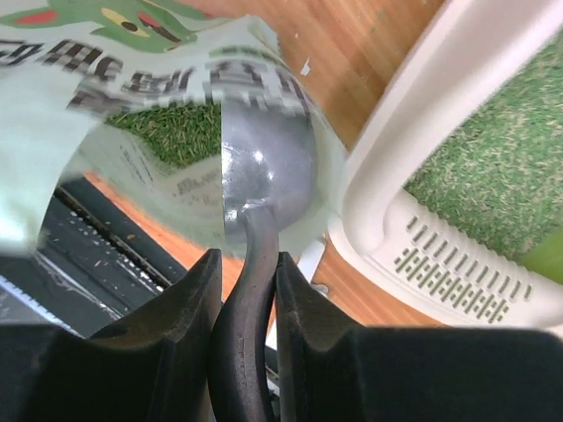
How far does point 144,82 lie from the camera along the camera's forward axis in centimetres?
14.7

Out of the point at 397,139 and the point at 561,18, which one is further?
the point at 397,139

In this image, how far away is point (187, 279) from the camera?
0.359ft

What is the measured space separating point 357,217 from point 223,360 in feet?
0.702

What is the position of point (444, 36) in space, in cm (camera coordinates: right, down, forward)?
(10.8, -11.6, 25.7)

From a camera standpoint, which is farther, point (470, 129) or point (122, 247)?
point (122, 247)

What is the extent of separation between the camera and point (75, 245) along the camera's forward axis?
0.397 m

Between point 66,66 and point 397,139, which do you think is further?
point 397,139

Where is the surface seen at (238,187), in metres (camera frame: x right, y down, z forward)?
(-0.015, -0.008, 0.138)

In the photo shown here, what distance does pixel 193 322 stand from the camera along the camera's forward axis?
8.6cm

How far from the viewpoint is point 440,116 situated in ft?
0.798

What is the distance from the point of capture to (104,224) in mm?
395

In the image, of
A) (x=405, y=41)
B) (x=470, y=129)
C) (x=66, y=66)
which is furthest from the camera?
(x=470, y=129)

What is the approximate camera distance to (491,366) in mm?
32

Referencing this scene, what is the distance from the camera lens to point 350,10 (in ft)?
1.066

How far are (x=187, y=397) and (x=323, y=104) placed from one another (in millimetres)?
311

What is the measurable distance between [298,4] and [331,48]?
0.045 metres

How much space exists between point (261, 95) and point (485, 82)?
0.151 metres

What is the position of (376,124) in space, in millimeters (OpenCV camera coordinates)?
(68, -63, 281)

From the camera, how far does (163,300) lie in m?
0.093

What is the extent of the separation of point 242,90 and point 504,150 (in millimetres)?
320

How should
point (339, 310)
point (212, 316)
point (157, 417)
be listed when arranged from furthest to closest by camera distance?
point (212, 316), point (339, 310), point (157, 417)

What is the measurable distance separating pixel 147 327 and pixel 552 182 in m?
0.429
